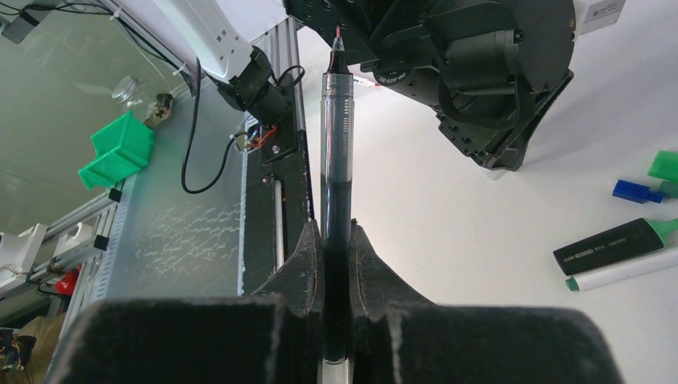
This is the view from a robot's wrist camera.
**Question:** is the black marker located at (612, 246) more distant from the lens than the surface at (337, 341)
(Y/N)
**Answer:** Y

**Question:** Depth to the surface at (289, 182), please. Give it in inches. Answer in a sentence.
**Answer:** The camera sees the surface at (289, 182) at a depth of 21.1 inches.

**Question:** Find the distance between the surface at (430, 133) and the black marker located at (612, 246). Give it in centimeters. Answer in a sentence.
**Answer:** The real-world distance between the surface at (430, 133) and the black marker located at (612, 246) is approximately 23.1 centimeters.

